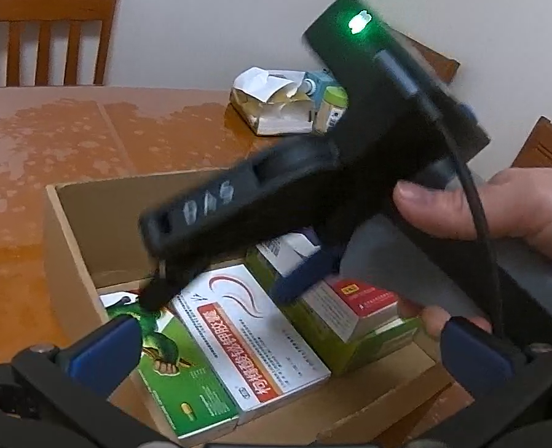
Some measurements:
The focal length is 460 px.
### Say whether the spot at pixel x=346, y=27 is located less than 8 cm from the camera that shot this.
no

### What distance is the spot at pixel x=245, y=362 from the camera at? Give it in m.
Its depth is about 0.285 m.

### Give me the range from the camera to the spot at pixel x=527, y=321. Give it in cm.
15.1 cm or so.

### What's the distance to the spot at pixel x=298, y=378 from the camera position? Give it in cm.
Somewhere near 28.5 cm.

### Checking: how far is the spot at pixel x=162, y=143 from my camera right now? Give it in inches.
Somewhere near 21.7 in.

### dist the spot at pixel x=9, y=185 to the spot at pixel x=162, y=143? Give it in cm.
It's about 20.5 cm.

